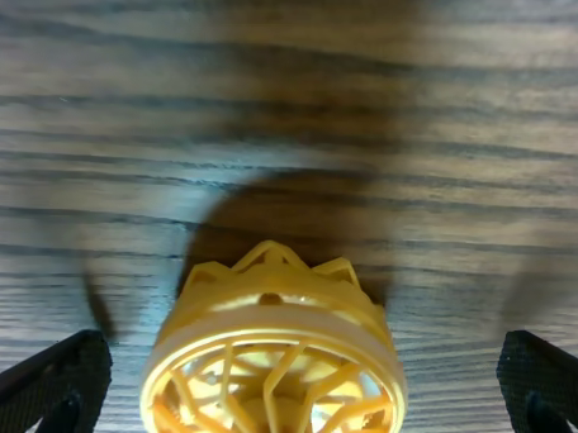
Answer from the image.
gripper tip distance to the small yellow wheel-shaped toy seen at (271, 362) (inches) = 1
